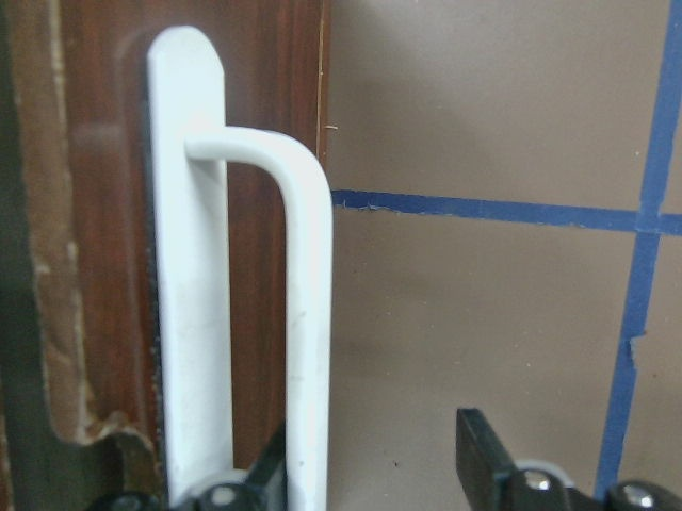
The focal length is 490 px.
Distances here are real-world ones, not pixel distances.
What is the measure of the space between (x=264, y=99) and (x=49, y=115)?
91 millimetres

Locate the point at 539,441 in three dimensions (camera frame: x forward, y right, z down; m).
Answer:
(0.257, 0.101, 0.099)

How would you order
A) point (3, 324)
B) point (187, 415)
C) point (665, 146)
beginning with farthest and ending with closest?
point (665, 146), point (187, 415), point (3, 324)

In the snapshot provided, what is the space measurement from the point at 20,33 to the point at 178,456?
0.334 feet

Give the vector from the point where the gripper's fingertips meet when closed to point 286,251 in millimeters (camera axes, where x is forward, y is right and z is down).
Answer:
(4, -31, -60)

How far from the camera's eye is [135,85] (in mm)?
111

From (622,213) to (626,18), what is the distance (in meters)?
0.086

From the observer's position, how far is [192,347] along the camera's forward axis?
0.129 meters

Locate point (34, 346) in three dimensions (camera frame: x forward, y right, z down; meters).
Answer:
(0.107, -0.068, 0.021)

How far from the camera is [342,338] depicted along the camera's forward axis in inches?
11.20

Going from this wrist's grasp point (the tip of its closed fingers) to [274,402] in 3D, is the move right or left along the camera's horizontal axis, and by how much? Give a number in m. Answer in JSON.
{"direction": "left", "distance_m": 0.037}

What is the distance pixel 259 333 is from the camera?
0.170 meters

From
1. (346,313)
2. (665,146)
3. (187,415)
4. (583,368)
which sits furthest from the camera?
(346,313)

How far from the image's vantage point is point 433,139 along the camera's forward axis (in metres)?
0.250

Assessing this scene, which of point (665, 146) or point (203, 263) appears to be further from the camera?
point (665, 146)

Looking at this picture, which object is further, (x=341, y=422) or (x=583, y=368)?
(x=341, y=422)

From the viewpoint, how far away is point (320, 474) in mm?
125

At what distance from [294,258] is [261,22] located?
0.331 ft

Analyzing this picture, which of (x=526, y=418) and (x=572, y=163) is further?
(x=526, y=418)

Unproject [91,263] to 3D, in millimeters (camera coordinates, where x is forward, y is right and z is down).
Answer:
(105, -55, 2)

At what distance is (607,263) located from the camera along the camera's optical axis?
23.3 cm

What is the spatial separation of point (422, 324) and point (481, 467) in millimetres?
137

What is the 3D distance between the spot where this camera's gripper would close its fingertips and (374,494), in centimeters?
16.0

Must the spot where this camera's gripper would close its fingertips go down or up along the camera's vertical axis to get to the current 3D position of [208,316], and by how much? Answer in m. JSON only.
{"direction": "up", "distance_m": 0.043}

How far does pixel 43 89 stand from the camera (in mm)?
93

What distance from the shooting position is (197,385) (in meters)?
0.132

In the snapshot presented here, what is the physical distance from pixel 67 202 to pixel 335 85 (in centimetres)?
18.7
